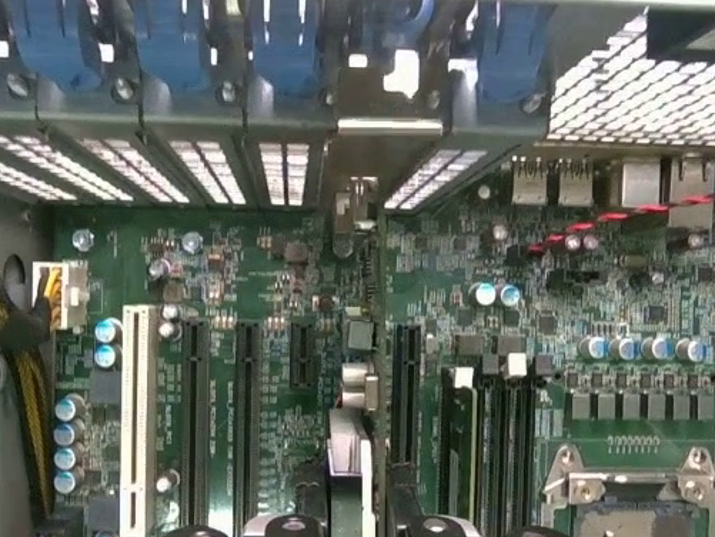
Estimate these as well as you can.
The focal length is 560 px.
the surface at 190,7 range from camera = 10 cm
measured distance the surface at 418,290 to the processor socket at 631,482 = 11 cm
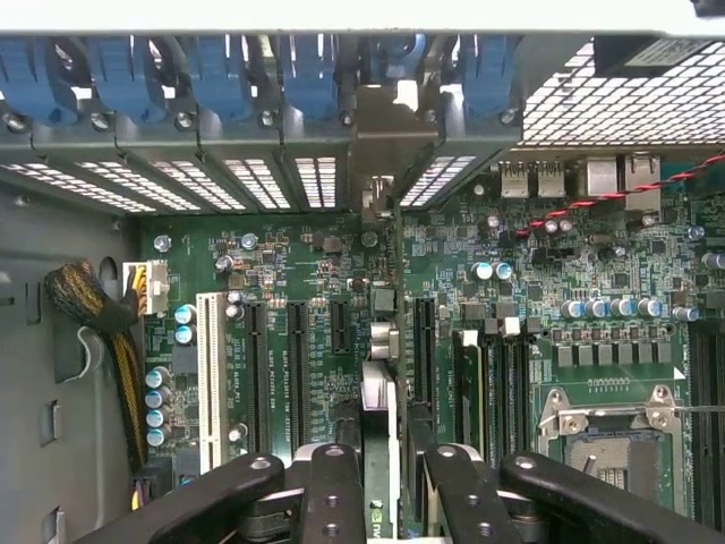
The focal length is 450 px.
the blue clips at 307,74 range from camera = 10 cm
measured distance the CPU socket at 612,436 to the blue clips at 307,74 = 22 cm
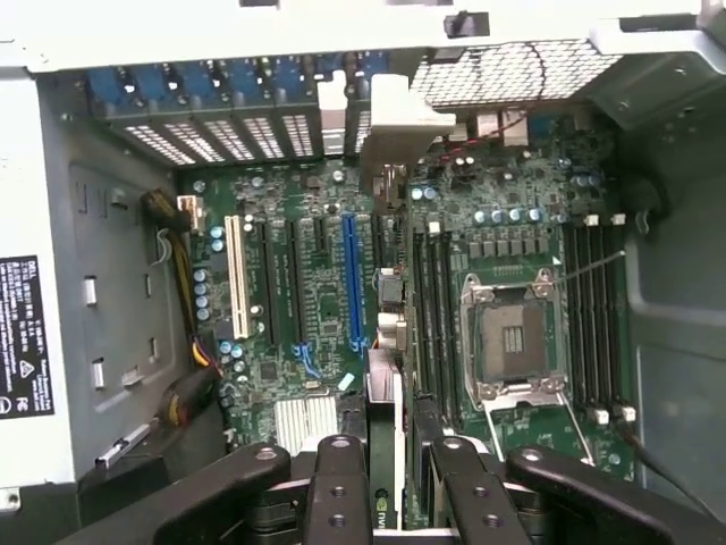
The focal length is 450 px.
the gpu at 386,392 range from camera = 14 cm
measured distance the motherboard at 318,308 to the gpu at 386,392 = 19 cm
